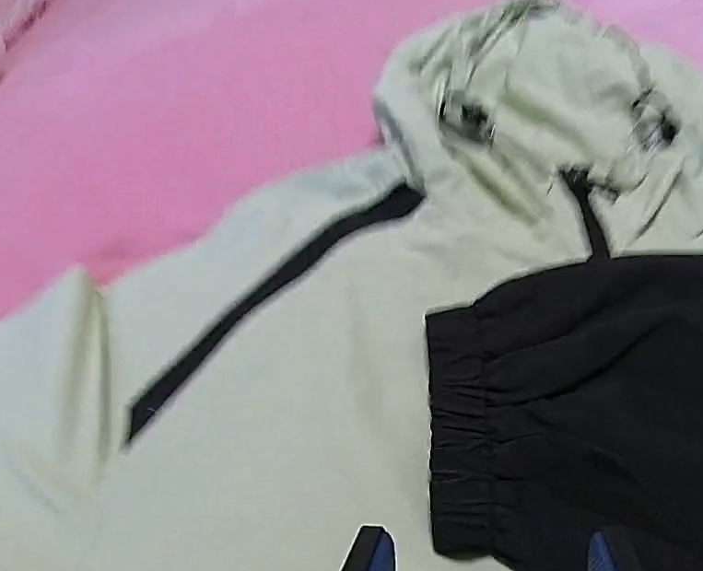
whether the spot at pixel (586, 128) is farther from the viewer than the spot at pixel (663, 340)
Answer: yes
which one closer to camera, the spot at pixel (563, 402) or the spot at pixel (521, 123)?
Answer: the spot at pixel (563, 402)
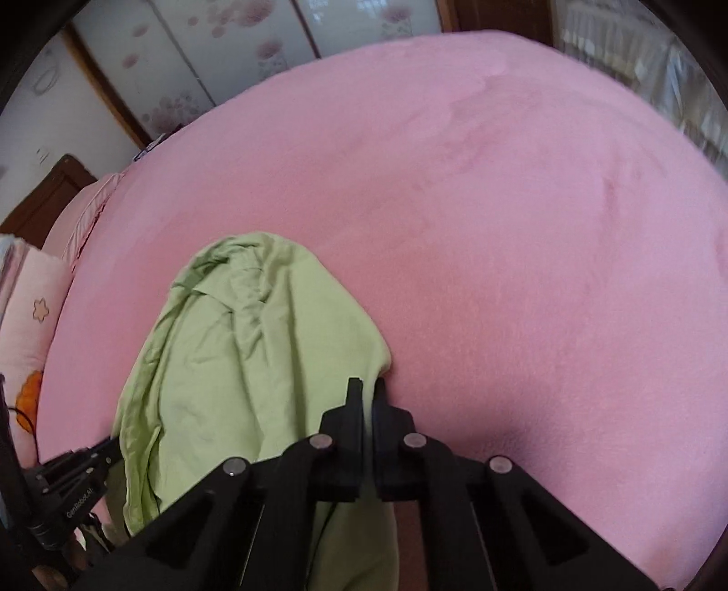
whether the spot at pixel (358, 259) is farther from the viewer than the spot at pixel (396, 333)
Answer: yes
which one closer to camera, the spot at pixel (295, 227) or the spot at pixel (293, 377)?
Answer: the spot at pixel (293, 377)
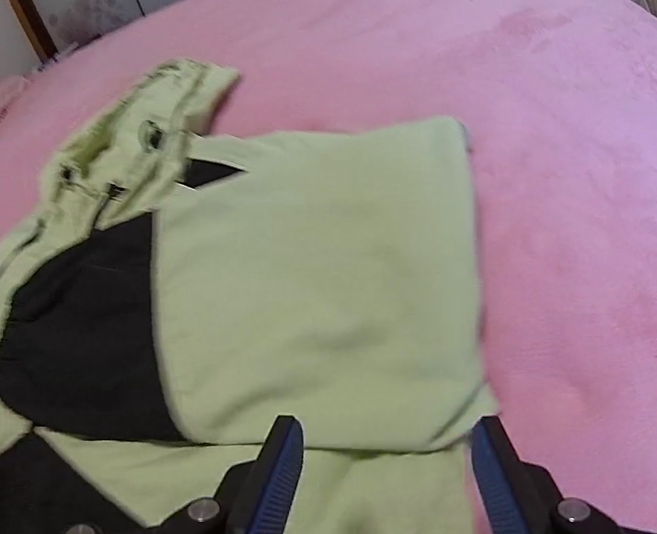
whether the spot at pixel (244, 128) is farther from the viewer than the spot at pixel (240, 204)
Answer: yes
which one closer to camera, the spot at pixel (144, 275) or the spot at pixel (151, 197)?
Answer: the spot at pixel (144, 275)
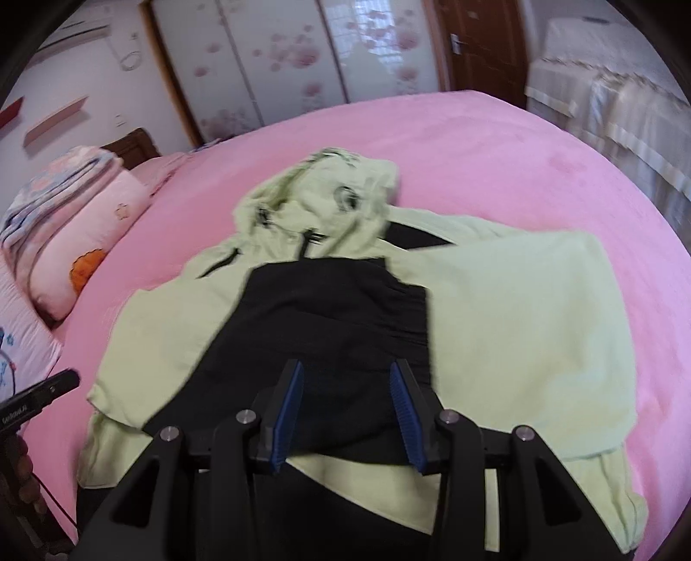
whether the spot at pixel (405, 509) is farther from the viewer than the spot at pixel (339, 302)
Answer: no
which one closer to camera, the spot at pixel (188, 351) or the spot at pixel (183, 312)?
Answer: the spot at pixel (188, 351)
